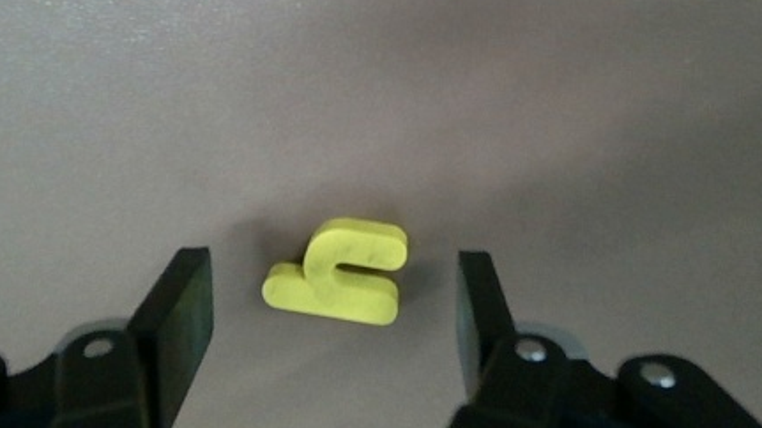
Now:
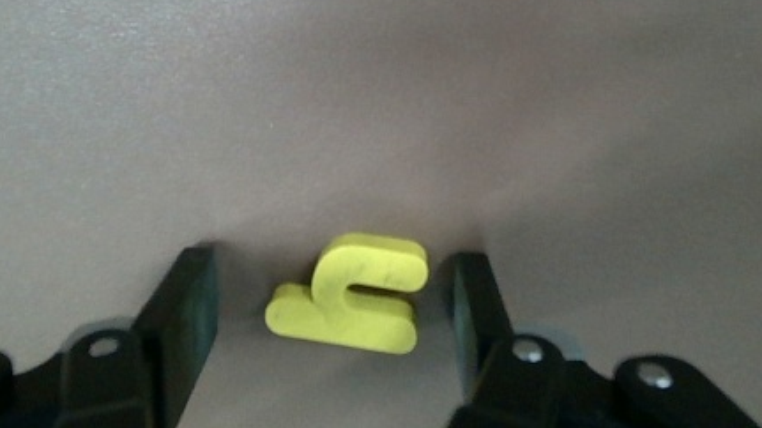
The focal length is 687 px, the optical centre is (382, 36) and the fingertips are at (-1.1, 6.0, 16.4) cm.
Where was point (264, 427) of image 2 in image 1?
[262, 388]
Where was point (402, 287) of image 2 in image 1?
[384, 266]
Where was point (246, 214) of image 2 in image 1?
[245, 202]
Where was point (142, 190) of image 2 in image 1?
[152, 178]
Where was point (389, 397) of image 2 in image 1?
[375, 363]
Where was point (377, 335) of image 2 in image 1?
[362, 308]
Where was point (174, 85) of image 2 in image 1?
[180, 86]
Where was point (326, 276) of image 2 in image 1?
[316, 256]
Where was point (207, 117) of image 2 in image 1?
[210, 114]
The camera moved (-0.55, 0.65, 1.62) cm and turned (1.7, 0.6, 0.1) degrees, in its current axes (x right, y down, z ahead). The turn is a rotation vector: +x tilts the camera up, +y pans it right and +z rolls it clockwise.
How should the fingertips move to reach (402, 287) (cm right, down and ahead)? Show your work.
Same point in image 1: (384, 266)
Lens distortion: small
Without the rotation = (384, 266) rotated by (-1.7, -0.6, -0.1) degrees = (377, 289)
Shift in x = 377 − 402 = -25 px
Pixels from centre = 377 − 382 = -5 px
Depth = (focal length × move right − pixels from centre × move ahead) ÷ shift = (687 × (-0.55) − (-5) × 1.62) ÷ (-25) = (-377.85 − (-8.1)) ÷ (-25) = -369.75 ÷ (-25) = 14.8 cm
Right of the camera = (x − centre x) × depth ÷ focal length = (402 − 382) × 14.8 ÷ 687 = 0.4 cm
Down from the camera = (y − centre y) × depth ÷ focal length = (287 − 36) × 14.8 ÷ 687 = 5.4 cm
Offset = (right, down, depth) − fingertips = (0.4, 5.4, 14.8) − (-1.1, 6.0, 16.4) = (1.5, -0.6, -1.6) cm
Between the fingers? yes
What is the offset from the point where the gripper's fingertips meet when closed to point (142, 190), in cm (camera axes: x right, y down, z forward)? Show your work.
Same point in image 1: (152, 178)
Lens distortion: small, but there's too little parallax to triangulate reliably
Depth by eye ≈ 15.7 cm
Right of the camera = (x − centre x) × depth ÷ focal length = (142 − 382) × 15.7 ÷ 687 = -5.5 cm
Down from the camera = (y − centre y) × depth ÷ focal length = (190 − 36) × 15.7 ÷ 687 = 3.5 cm
Offset = (right, down, depth) − fingertips = (-5.5, 3.5, 15.7) − (-1.1, 6.0, 16.4) = (-4.4, -2.5, -0.7) cm
Between the fingers? no
